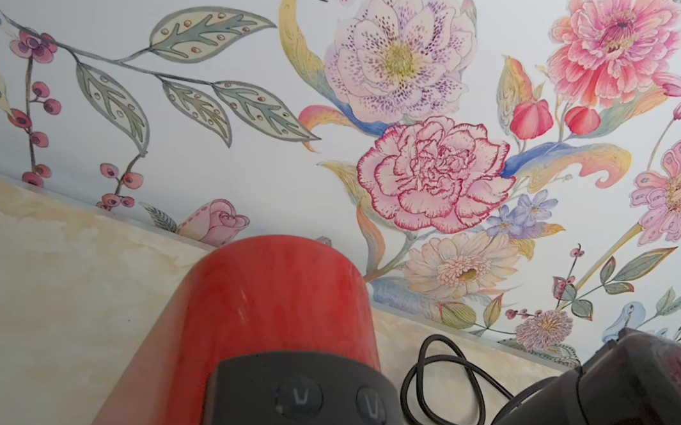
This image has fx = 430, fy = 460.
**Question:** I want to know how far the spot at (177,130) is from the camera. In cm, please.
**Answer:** 38.3 centimeters.

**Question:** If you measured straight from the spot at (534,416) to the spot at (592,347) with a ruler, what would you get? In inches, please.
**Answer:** 19.5 inches.

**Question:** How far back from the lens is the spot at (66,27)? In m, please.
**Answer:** 0.338 meters.

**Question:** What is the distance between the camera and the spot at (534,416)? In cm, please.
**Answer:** 21.8 centimeters.

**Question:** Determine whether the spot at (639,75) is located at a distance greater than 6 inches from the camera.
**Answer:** Yep.

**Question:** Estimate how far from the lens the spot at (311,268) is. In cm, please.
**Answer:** 16.4 centimeters.

